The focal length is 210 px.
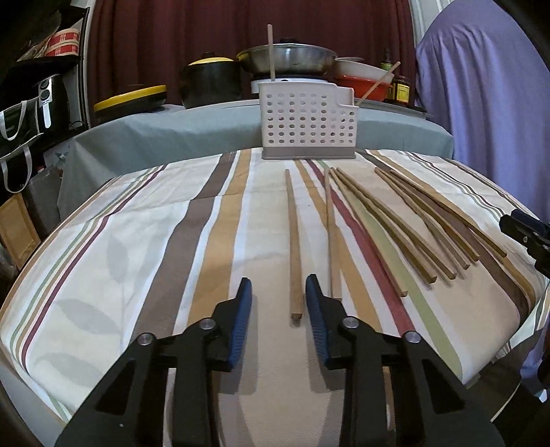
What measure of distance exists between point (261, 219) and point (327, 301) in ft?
0.395

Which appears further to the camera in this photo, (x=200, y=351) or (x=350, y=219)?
(x=350, y=219)

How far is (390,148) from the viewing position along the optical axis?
0.523 meters

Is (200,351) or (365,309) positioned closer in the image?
(200,351)

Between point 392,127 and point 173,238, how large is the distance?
0.609 m

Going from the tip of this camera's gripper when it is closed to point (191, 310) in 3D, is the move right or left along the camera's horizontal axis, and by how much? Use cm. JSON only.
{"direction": "left", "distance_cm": 5.4}

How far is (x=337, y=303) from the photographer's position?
0.092 m

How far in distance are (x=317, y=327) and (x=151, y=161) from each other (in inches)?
23.89

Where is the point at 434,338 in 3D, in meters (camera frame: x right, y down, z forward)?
(0.095, 0.064, 0.088)

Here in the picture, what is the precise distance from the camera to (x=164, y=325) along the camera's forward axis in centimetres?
10.8

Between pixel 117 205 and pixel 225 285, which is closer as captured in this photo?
pixel 225 285

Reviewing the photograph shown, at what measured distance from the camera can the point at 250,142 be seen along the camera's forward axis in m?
0.491

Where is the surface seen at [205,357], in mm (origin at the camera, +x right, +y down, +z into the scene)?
(-25, 44, 61)

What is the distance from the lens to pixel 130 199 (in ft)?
0.876

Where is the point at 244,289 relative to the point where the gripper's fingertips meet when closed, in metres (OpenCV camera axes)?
(-0.017, -0.004, -0.022)

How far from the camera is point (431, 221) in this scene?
0.185 metres

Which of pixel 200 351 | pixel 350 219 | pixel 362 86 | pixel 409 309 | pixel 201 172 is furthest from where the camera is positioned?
pixel 362 86

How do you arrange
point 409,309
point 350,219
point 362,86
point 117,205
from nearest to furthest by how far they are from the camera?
point 409,309
point 350,219
point 117,205
point 362,86

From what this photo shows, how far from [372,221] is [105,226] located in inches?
12.42

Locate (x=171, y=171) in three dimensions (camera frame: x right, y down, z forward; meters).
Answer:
(-0.204, -0.115, 0.358)

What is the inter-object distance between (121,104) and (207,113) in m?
0.324

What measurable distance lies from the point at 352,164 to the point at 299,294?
294mm

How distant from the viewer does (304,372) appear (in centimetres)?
8.7

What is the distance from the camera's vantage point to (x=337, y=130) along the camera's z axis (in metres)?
0.347

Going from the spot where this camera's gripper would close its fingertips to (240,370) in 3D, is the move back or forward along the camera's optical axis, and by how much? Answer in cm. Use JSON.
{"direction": "back", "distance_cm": 4.2}

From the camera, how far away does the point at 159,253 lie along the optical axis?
0.163 m

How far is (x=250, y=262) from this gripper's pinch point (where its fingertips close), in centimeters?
3.3
